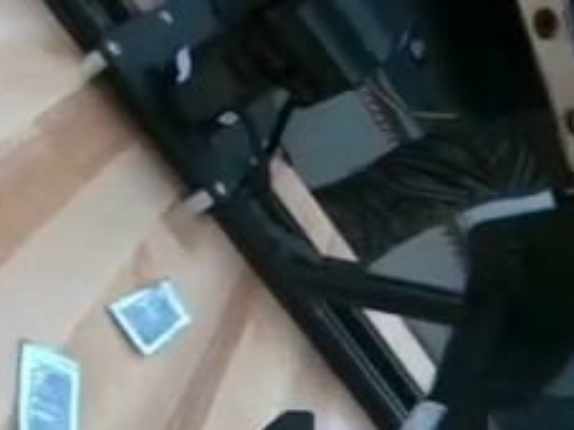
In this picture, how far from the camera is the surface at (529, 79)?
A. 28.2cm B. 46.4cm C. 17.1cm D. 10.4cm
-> C
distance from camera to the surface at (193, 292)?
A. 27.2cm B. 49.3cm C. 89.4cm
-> B
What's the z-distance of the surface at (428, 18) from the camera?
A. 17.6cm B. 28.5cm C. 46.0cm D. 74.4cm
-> A
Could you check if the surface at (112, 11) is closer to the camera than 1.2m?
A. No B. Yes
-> B
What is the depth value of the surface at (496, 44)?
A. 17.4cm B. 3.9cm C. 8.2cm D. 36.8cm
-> A
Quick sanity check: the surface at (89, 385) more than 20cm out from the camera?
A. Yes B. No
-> A
